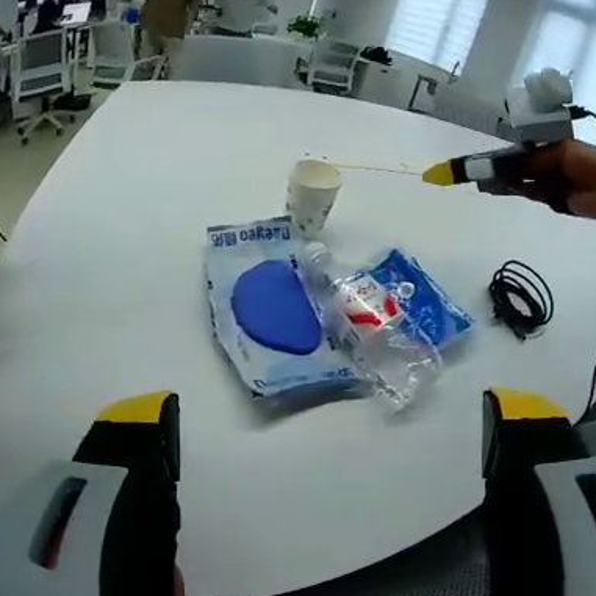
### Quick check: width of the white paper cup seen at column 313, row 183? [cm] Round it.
5

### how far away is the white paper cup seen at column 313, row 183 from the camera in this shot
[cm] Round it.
37

